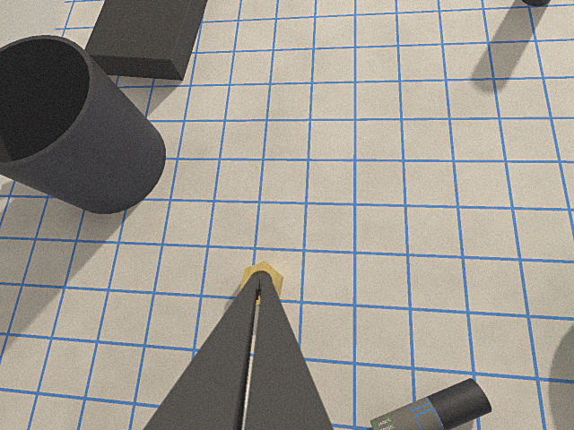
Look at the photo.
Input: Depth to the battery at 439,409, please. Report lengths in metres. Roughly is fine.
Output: 0.18 metres
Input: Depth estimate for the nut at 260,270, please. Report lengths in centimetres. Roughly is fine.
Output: 21 centimetres
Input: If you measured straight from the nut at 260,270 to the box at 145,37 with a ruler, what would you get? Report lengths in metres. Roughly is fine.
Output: 0.22 metres
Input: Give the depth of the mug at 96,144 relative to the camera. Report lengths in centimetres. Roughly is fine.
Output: 19 centimetres
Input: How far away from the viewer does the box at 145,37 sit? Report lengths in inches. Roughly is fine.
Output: 11 inches
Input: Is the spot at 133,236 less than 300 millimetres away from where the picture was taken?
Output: yes
